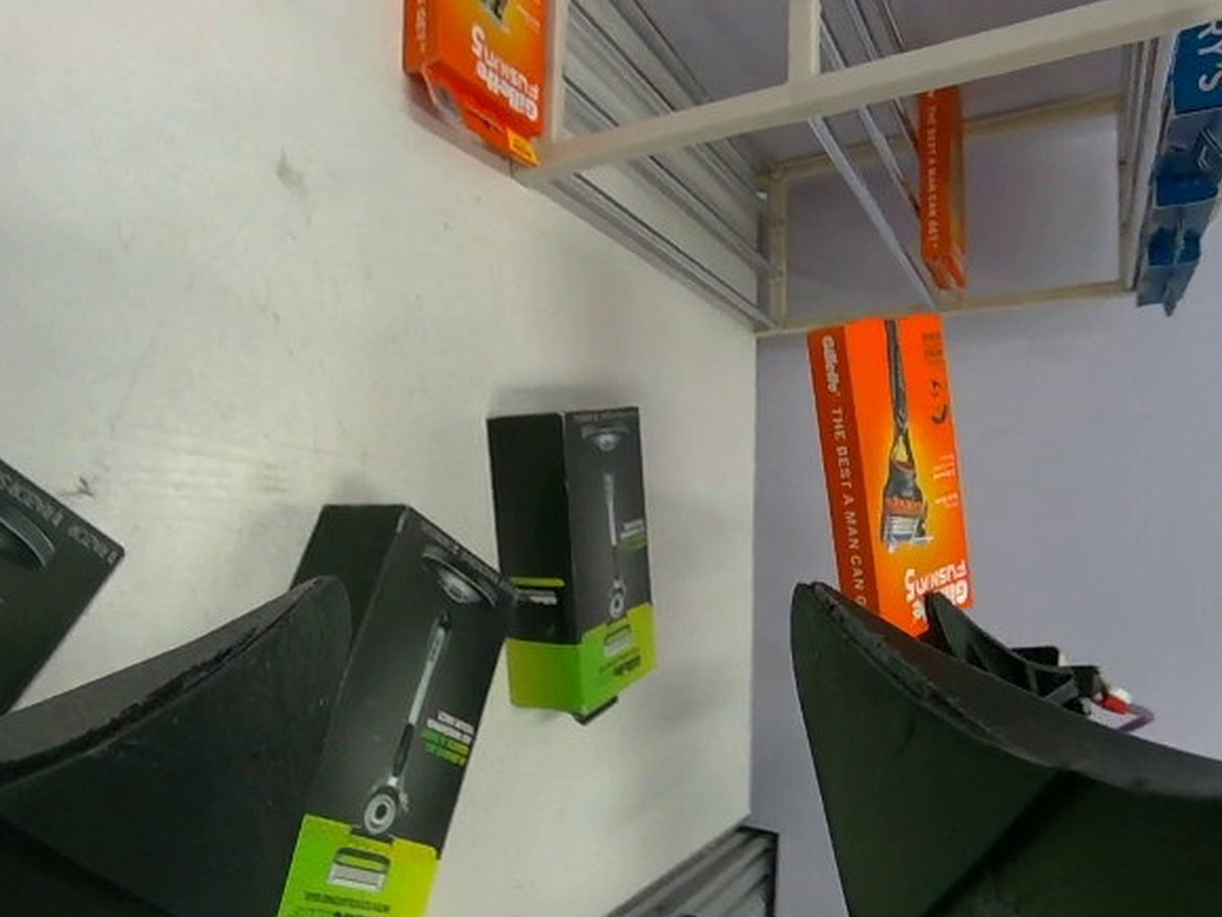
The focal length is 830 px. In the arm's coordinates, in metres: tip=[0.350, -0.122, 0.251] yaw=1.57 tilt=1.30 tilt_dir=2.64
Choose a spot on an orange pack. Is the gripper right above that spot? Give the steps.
Orange pack: pixel (879, 372)
Where the gripper would land: (60, 589)
Error right in the picture ≈ 0.323 m
Error up in the picture ≈ 0.123 m
Picture right, in the arm's axes = (cos(yaw), sin(yaw)) = (cos(1.57), sin(1.57)) = (0.001, 1.000)
Picture up, in the arm's axes = (-sin(yaw), cos(yaw)) = (-1.000, 0.001)
Move = error right × picture right + error up × picture up = 0.323 × (0.001, 1.000) + 0.123 × (-1.000, 0.001) = (-0.123, 0.323) m
Target = tip + move = (0.350, -0.122) + (-0.123, 0.323) = (0.227, 0.201) m
Length of the move = √((-0.123)² + 0.323²) = 0.346 m
Lined up (within 0.02 m)? 0.346 ≥ 0.02, so no
